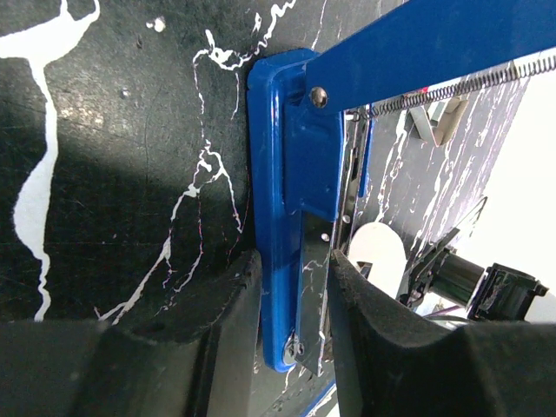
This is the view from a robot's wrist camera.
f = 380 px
(1) Report the depth value at point x=398, y=310.
A. 2.6 centimeters
B. 4.7 centimeters
C. 8.4 centimeters
Solution: C
(2) What's the camera's distance to point x=70, y=201?
A. 1.8 centimeters
B. 8.5 centimeters
C. 3.9 centimeters
Solution: B
(3) depth from camera for point x=148, y=199
A. 20.5 centimeters
B. 5.0 centimeters
C. 10.2 centimeters
D. 41.4 centimeters
Solution: C
(4) What is the depth separation between point x=44, y=219 and point x=190, y=148, the farther of the two?
A. 2.3 centimeters
B. 7.2 centimeters
C. 12.9 centimeters
D. 4.1 centimeters
Solution: A
(5) How far away from the viewer does point x=446, y=218 sit?
A. 10.7 centimeters
B. 48.5 centimeters
C. 22.7 centimeters
Solution: B
(6) How far away does point x=179, y=352 sit from the point where this was shot?
A. 8.7 centimeters
B. 16.8 centimeters
C. 4.5 centimeters
Solution: C
